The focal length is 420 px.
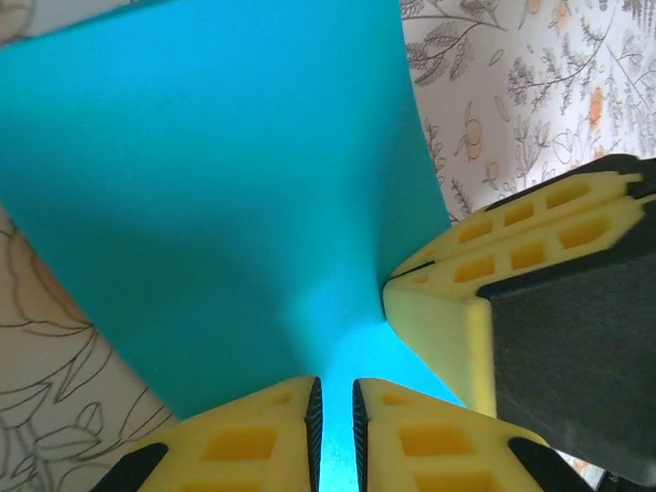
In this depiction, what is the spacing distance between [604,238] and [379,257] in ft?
0.179

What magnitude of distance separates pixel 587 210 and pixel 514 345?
3.5 centimetres

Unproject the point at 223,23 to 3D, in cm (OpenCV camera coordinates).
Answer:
(-1.9, -4.1, 7.7)

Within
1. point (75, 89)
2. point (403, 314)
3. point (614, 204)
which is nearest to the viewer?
point (75, 89)

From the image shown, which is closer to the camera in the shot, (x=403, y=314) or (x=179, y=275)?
(x=179, y=275)

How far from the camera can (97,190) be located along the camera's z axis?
0.067 metres

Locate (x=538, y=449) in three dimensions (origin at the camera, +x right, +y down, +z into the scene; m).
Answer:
(0.030, 0.029, 0.060)

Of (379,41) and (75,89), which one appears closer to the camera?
(75,89)

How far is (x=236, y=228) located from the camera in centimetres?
8.5

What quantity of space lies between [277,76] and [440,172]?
66mm

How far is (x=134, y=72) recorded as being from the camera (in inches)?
2.66

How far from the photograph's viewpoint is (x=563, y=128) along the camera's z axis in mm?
197

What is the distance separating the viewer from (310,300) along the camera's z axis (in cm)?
10.2

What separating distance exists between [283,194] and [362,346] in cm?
5.0

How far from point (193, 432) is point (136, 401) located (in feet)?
0.056

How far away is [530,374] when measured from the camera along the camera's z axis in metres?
0.087

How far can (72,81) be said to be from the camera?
6.2 cm

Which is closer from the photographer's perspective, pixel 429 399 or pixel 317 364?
pixel 429 399

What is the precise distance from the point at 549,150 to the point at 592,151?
2.42 inches

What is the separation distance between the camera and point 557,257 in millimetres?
82

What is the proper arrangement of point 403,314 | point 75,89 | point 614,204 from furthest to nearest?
point 403,314 → point 614,204 → point 75,89

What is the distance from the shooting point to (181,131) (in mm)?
75

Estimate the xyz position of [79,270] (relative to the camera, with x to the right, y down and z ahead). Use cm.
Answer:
(-4.0, 0.4, 6.7)
